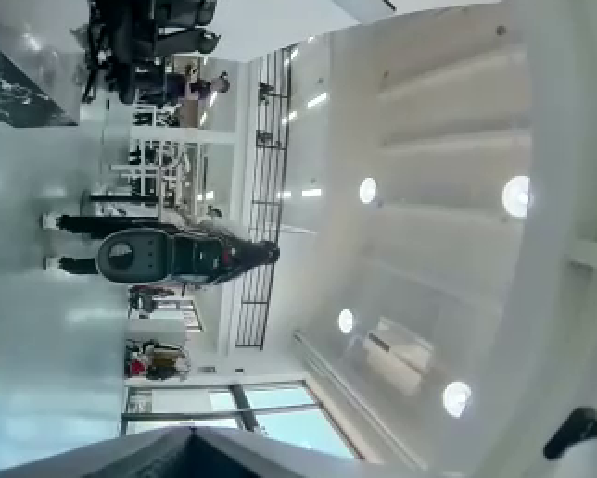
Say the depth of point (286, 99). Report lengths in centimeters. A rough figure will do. It's roughly 760 centimeters from the lens.
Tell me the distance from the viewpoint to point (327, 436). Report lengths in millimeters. About 5171 millimeters from the camera.
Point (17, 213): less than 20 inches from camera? no
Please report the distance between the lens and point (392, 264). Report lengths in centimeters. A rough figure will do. Estimated at 689 centimeters.
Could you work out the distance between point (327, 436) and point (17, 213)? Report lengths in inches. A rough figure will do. Roughly 250 inches in a straight line.
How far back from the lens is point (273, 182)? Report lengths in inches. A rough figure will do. It's 294 inches away.
